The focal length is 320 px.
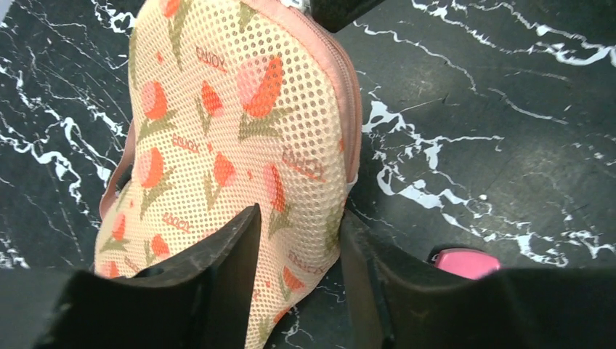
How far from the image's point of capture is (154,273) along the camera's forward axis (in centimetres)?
7.4

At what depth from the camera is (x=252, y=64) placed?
0.124 meters

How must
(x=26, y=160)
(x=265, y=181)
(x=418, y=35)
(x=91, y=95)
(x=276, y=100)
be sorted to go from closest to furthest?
1. (x=276, y=100)
2. (x=265, y=181)
3. (x=418, y=35)
4. (x=91, y=95)
5. (x=26, y=160)

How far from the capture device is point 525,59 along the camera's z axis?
21.7 cm

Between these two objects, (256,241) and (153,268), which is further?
(256,241)

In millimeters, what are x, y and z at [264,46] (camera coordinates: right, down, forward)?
(-14, -50, 120)

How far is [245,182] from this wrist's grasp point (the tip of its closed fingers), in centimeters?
3.8

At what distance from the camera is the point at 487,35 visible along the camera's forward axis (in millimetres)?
225

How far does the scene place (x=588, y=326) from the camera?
0.030m

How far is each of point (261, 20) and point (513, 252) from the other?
0.215 m

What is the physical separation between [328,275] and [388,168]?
9.5cm

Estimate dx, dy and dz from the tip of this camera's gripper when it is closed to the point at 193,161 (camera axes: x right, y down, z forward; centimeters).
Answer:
(-6.6, -2.9, 4.6)

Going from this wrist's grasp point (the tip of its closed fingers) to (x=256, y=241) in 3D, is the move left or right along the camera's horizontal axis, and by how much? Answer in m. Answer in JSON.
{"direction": "left", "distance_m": 0.019}

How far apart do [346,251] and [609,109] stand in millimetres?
211

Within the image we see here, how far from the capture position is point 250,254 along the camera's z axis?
0.123 meters

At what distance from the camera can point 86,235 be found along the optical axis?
1.052ft

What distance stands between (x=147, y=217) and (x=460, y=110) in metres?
0.235

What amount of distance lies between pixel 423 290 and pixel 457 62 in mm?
233

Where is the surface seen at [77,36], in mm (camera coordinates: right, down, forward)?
(-251, -157, 345)

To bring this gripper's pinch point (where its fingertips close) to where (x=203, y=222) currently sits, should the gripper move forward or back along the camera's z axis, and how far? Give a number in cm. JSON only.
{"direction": "forward", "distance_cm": 5.2}

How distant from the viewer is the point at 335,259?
0.482ft

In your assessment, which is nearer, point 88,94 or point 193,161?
point 193,161

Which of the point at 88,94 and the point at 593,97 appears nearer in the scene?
the point at 593,97

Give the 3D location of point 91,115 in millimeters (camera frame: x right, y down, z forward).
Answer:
(-225, -65, 330)

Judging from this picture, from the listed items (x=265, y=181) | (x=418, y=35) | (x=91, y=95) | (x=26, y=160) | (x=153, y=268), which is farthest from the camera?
(x=26, y=160)

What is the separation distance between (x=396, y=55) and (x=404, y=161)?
83 mm

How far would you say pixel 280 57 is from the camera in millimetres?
118
